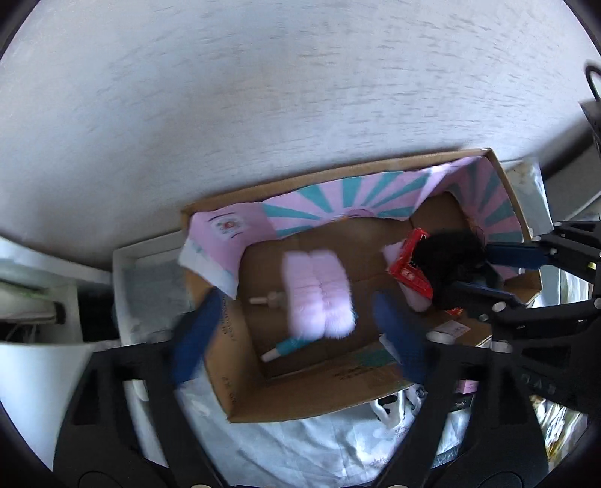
viewer distance to pixel (x=417, y=239) (centimetres): 19
deeper of pixel (x=200, y=224) and pixel (x=150, y=302): pixel (x=150, y=302)
pixel (x=311, y=186) to pixel (x=200, y=224) dist (centimetres): 9
camera-to-pixel (x=311, y=186) distance (centimetres): 17
estimated depth of pixel (x=296, y=241) (centimetres): 26
range to pixel (x=245, y=280) (centimetres): 25
